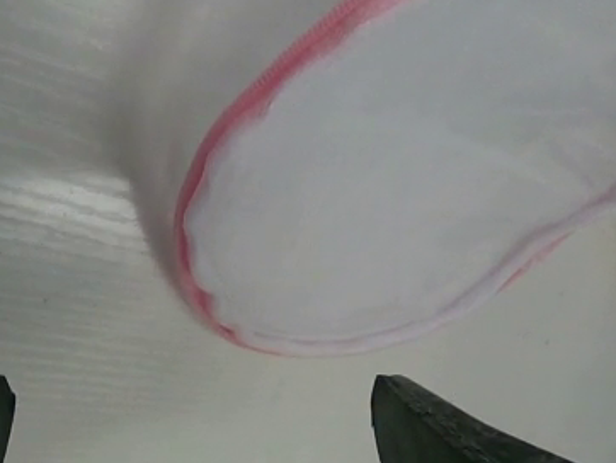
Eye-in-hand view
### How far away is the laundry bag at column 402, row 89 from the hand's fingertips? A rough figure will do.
11 centimeters

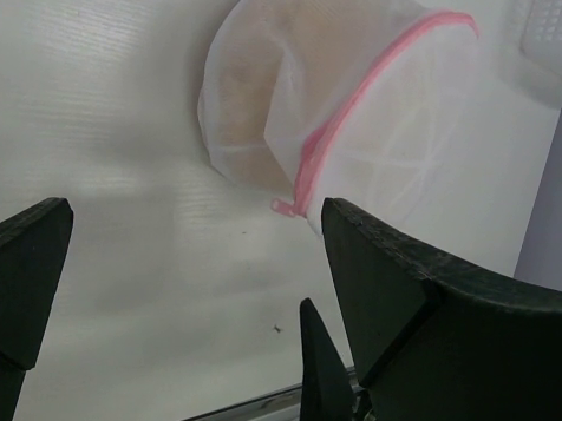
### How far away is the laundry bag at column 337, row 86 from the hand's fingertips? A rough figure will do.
13 centimeters

